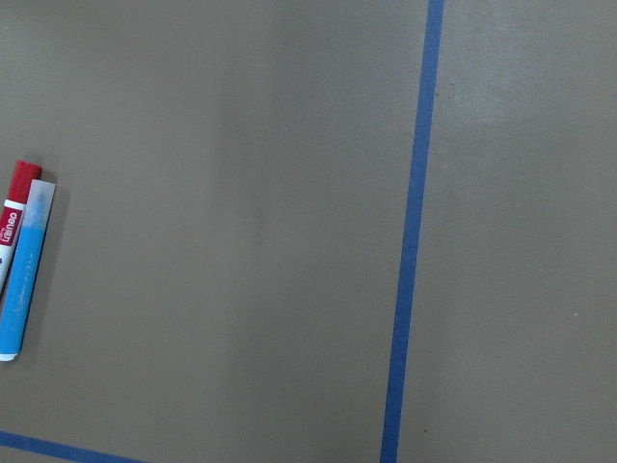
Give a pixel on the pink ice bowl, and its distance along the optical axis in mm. not in view
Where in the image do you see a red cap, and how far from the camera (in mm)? (25, 180), 331 mm
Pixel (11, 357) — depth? roughly 321 mm
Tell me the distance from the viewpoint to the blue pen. roughly 324 mm
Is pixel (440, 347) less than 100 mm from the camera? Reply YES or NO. NO
